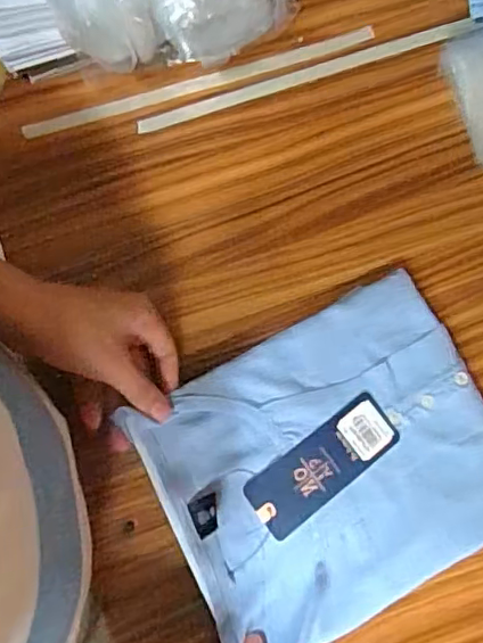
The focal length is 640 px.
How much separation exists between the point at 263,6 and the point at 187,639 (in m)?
0.484

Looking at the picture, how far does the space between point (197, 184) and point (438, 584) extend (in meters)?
0.369

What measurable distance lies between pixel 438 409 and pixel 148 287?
0.813 feet

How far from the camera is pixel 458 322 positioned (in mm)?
525

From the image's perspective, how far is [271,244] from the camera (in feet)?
1.734

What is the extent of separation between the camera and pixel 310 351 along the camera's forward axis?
0.499 meters

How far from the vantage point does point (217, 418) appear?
49.0cm

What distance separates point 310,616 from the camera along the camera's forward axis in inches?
18.50

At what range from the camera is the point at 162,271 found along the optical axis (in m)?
0.525

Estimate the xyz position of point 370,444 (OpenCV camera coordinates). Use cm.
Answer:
(9.7, 8.9, 48.5)

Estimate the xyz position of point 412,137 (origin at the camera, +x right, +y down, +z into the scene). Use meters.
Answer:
(0.150, -0.163, 0.536)

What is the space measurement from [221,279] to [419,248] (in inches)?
6.64

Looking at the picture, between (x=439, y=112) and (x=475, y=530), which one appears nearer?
(x=475, y=530)

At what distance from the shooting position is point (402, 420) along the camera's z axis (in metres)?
0.493

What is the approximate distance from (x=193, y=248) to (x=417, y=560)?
0.292 meters

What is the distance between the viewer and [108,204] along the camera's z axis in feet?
1.733

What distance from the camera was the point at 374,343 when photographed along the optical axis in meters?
0.500

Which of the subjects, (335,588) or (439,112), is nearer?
(335,588)

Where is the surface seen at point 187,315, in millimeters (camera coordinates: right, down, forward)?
(-44, -8, 522)

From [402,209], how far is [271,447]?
225mm
